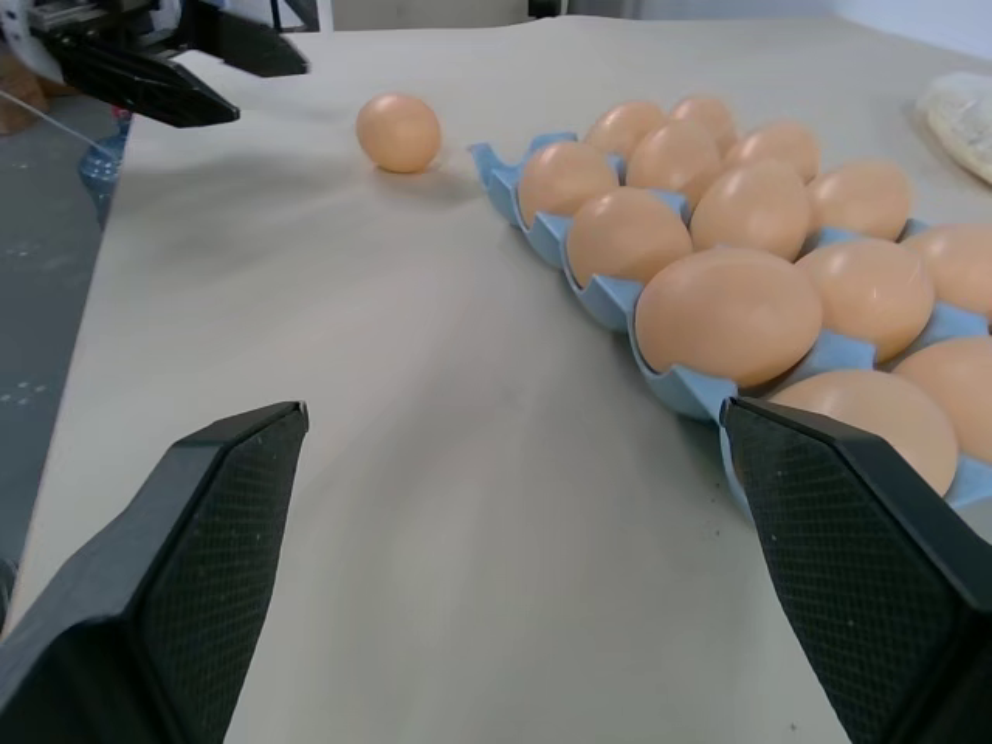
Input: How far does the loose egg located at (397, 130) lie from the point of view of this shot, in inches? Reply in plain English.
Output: From where the picture was taken, the loose egg located at (397, 130) is about 12.6 inches away.
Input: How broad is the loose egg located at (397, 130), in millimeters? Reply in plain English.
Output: The real width of the loose egg located at (397, 130) is roughly 45 millimeters.
